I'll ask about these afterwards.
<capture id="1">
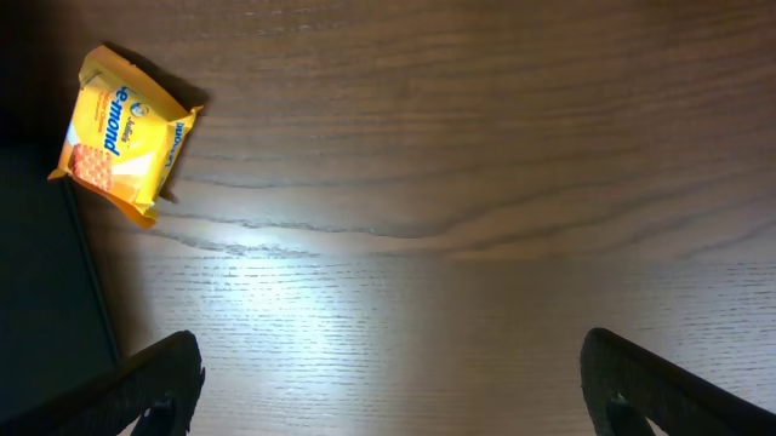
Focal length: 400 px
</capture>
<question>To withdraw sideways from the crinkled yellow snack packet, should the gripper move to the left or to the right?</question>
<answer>right</answer>
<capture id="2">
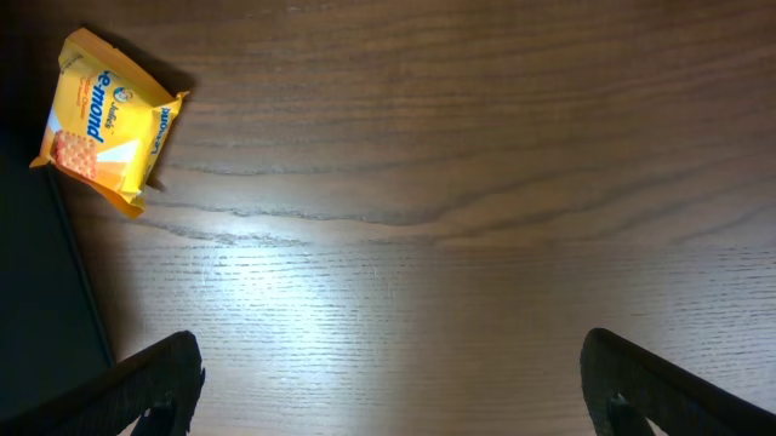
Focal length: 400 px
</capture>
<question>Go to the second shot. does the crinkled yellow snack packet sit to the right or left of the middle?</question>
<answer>left</answer>
